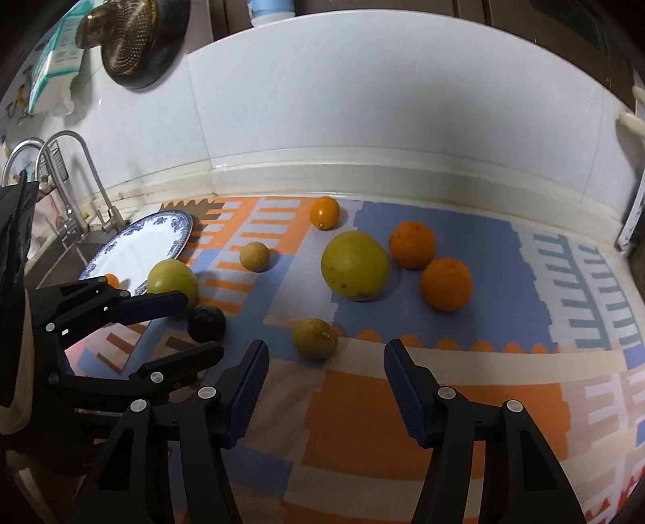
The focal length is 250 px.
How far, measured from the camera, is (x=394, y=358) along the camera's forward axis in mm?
98

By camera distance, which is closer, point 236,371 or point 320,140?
point 236,371

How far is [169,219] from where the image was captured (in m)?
0.30

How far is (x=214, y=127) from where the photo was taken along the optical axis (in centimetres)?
29.1

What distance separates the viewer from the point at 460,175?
0.26m

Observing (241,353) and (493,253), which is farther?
(493,253)

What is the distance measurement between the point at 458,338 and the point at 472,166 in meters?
0.22

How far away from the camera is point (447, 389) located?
0.07m

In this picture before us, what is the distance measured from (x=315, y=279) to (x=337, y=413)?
0.11 metres

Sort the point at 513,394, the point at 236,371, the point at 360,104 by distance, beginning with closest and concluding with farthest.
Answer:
the point at 236,371 < the point at 513,394 < the point at 360,104

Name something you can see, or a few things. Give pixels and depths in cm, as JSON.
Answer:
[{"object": "small tan fruit", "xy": [315, 337], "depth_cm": 14.3}, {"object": "small orange", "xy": [324, 212], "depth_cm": 24.3}, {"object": "large yellow fruit", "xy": [355, 265], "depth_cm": 16.1}]

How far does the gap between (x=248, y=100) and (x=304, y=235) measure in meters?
0.21

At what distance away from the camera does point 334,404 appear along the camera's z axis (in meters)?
0.13

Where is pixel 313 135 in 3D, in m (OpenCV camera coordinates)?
(-0.017, -0.182, 0.281)

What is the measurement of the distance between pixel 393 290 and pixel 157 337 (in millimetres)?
204

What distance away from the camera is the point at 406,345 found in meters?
0.16

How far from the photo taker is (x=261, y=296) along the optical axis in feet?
0.65

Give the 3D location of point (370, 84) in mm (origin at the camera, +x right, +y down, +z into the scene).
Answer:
(51, -221, 217)
